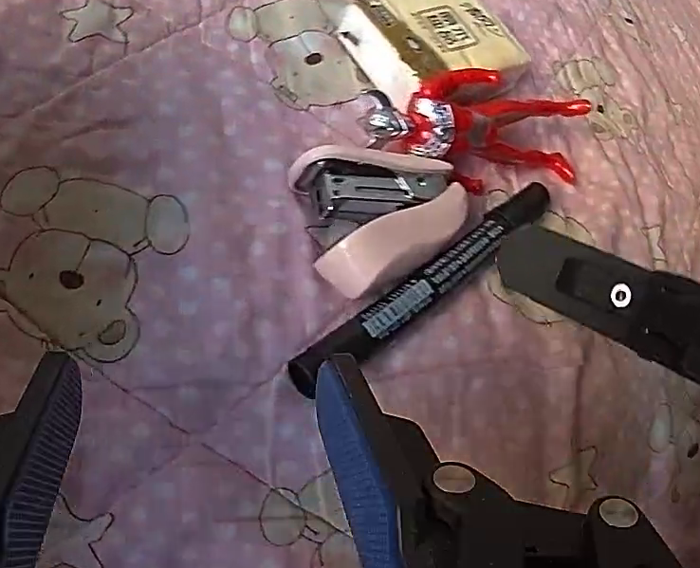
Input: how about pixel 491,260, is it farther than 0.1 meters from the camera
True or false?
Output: True.
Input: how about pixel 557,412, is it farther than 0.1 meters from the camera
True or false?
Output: True.
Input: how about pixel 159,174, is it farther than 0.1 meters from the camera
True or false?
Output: True.
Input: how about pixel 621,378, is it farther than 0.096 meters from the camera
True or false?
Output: True.
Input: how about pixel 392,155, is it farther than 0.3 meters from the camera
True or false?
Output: False.
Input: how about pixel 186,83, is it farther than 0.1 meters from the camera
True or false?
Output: True.
